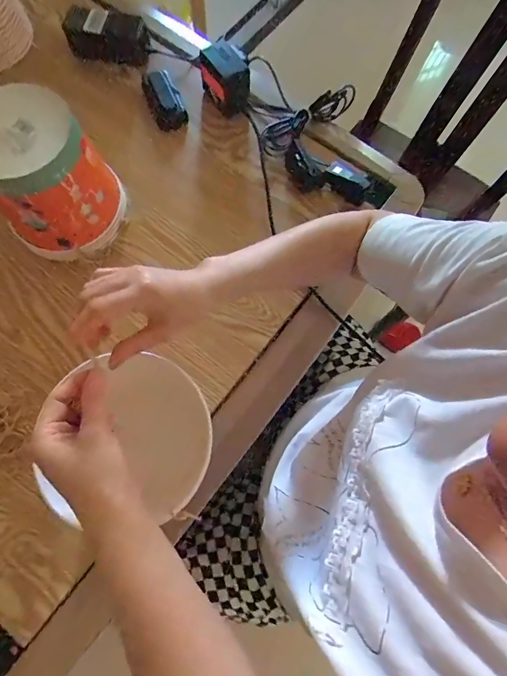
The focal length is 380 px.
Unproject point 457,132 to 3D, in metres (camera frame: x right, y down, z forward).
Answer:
(0.497, -0.503, 0.924)

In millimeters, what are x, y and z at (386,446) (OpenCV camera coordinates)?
(111, 91, 323)

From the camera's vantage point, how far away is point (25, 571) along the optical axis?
16.88 inches

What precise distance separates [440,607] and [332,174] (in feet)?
1.710

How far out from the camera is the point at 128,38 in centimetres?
60.8

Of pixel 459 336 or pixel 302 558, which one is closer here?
pixel 459 336

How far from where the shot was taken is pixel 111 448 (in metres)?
0.288

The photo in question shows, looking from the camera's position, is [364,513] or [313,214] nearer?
[364,513]

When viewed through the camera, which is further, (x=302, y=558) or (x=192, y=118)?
(x=192, y=118)

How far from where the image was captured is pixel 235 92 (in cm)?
57.9

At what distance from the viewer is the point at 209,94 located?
1.974 ft

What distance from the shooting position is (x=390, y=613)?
0.258 metres

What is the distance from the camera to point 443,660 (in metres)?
0.216

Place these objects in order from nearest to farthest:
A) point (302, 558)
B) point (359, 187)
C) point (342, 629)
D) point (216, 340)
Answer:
1. point (342, 629)
2. point (302, 558)
3. point (216, 340)
4. point (359, 187)

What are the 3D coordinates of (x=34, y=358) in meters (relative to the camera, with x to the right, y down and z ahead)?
(-0.292, 0.026, 0.491)

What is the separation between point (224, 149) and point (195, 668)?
63.7cm

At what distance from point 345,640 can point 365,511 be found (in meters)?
0.088

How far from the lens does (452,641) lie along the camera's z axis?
21.5 centimetres

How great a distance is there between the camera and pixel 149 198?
1.874 feet

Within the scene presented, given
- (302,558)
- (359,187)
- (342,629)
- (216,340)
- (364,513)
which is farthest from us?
(359,187)

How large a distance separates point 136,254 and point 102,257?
0.048m

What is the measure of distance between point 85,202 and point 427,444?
459 mm

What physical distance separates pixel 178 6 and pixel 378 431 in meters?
1.609
